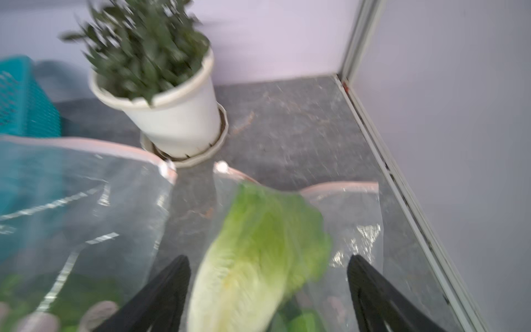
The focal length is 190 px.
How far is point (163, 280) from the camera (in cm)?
7.5
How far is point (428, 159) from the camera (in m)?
0.312
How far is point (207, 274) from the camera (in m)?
0.191
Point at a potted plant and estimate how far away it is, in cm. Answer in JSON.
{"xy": [150, 57], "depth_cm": 21.5}
